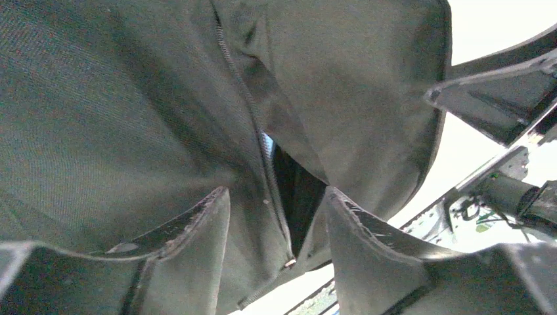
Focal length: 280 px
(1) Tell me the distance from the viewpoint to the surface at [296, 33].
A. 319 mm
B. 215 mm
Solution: B. 215 mm
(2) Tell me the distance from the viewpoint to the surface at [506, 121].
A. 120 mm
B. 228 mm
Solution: B. 228 mm
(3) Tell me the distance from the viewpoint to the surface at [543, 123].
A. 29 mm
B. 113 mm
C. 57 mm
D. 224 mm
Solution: D. 224 mm
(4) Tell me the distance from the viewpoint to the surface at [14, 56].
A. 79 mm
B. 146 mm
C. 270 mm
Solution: B. 146 mm
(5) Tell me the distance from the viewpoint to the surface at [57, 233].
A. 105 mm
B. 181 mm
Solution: B. 181 mm
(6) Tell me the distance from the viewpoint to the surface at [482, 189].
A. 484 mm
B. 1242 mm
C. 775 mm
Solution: A. 484 mm
